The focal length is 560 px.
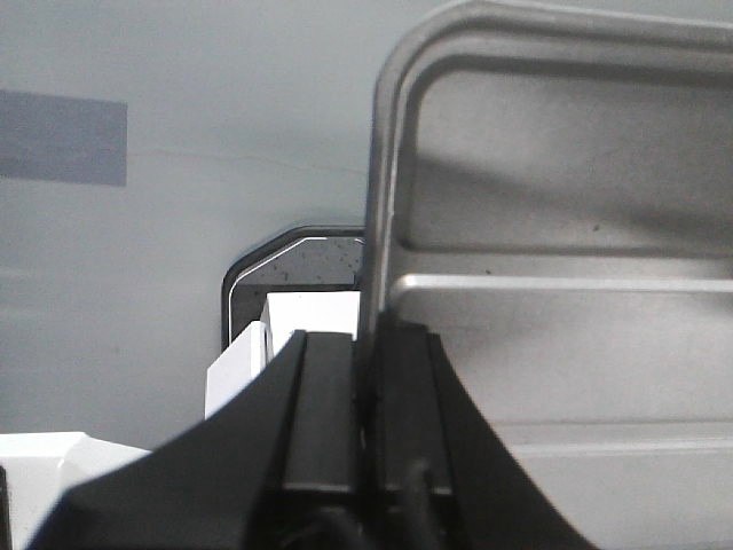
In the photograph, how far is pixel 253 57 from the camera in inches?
40.04

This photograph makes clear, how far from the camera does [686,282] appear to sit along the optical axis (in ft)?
0.53

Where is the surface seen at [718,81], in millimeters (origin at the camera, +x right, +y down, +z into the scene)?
(90, -42, 141)

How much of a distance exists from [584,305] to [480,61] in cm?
6.9

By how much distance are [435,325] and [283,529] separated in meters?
0.06

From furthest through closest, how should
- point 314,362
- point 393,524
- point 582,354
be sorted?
point 582,354 → point 314,362 → point 393,524

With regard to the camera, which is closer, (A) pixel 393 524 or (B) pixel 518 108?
(A) pixel 393 524

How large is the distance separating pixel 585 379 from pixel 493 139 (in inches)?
3.06

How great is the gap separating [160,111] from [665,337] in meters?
0.83

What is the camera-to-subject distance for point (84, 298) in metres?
0.96

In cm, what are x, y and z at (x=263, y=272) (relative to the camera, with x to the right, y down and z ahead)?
(-13.8, 3.4, 88.1)

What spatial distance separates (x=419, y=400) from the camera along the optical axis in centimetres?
9.4

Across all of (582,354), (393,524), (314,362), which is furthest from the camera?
(582,354)

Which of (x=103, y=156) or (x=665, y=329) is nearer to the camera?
(x=665, y=329)

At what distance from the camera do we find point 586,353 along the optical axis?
15.1cm

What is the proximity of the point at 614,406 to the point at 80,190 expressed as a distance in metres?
0.95

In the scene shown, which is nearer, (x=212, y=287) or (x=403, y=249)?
(x=403, y=249)

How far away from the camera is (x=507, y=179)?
12.5 cm

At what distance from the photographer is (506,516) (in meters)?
0.07

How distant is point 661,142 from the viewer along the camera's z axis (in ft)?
0.47

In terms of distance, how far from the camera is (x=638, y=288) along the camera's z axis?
0.16 meters

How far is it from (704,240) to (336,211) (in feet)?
2.73

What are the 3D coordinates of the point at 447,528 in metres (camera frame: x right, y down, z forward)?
(0.012, 0.036, 0.074)
